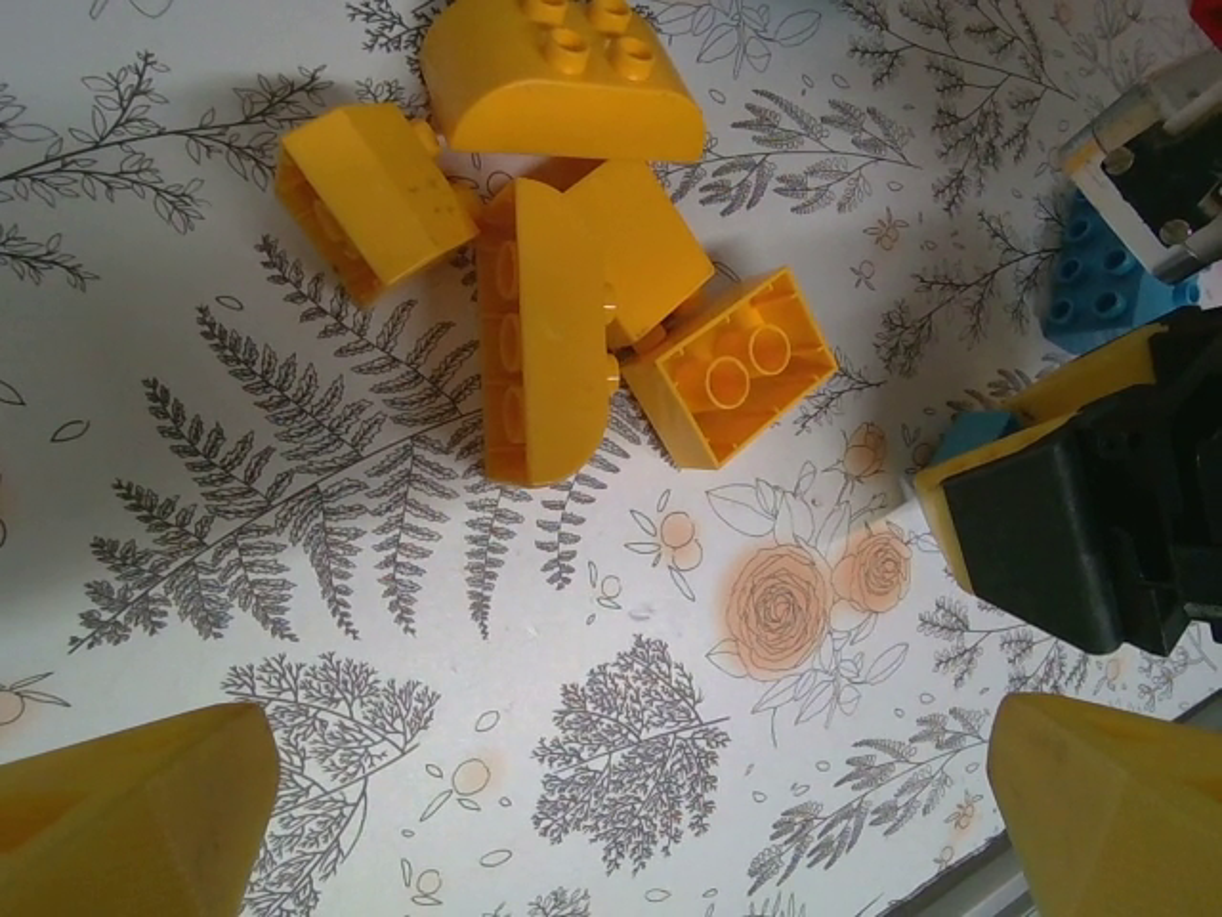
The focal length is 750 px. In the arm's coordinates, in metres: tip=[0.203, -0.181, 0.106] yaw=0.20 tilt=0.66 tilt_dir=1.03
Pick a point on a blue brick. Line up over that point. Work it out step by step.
Blue brick: pixel (1104, 295)
Going straight down, the gripper lands at: (445, 611)
Gap right in the picture ≈ 0.222 m
Gap up in the picture ≈ 0.092 m
Picture right, in the arm's axes = (cos(yaw), sin(yaw)) = (cos(0.20), sin(0.20)) = (0.980, 0.199)
Picture up, in the arm's axes = (-sin(yaw), cos(yaw)) = (-0.199, 0.980)
Move = gap right * picture right + gap up * picture up = 0.222 * (0.980, 0.199) + 0.092 * (-0.199, 0.980) = (0.199, 0.134) m
Goal = tip + move = (0.203, -0.181) + (0.199, 0.134) = (0.402, -0.047) m
Distance to move = sqrt(0.199^2 + 0.134^2) = 0.240 m
Lined up before the move (within 0.02 m)? 0.240 >= 0.02, so no
